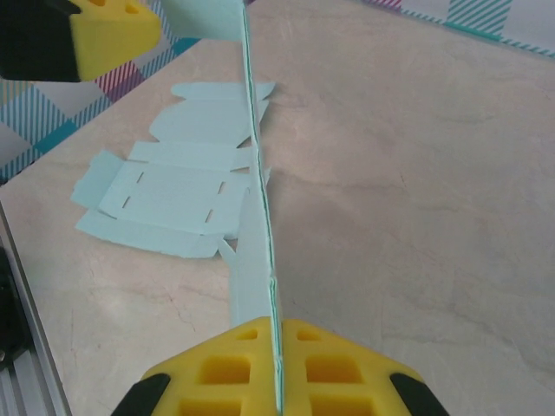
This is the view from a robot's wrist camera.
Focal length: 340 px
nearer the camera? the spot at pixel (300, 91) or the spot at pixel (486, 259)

It's the spot at pixel (486, 259).

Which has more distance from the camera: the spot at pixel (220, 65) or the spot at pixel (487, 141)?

That would be the spot at pixel (220, 65).

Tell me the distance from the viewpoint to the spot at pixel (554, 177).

Estimated at 0.358 metres.

